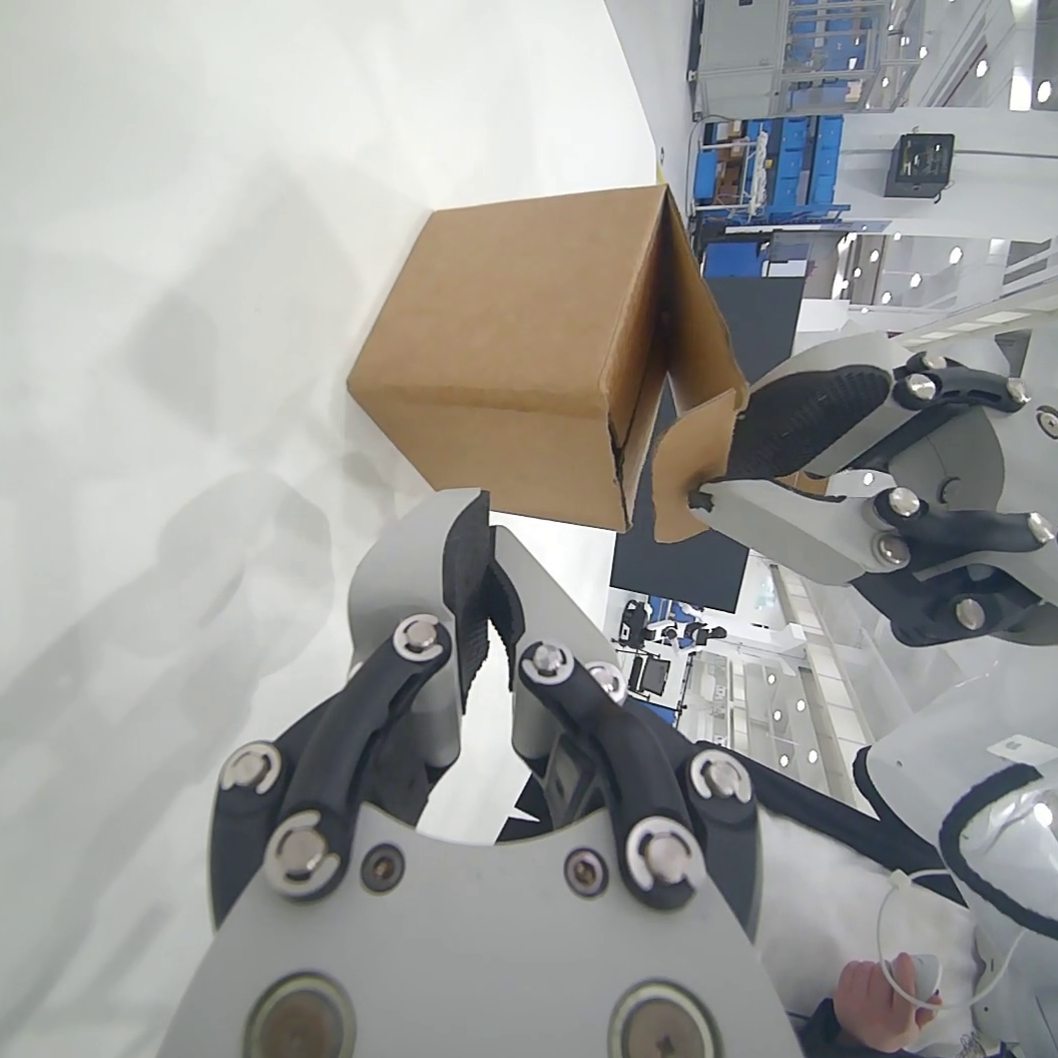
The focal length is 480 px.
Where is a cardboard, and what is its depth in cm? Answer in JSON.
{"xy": [527, 336], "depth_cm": 13.5}
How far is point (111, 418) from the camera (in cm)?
9.3
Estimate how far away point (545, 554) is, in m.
0.377
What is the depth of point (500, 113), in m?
0.204
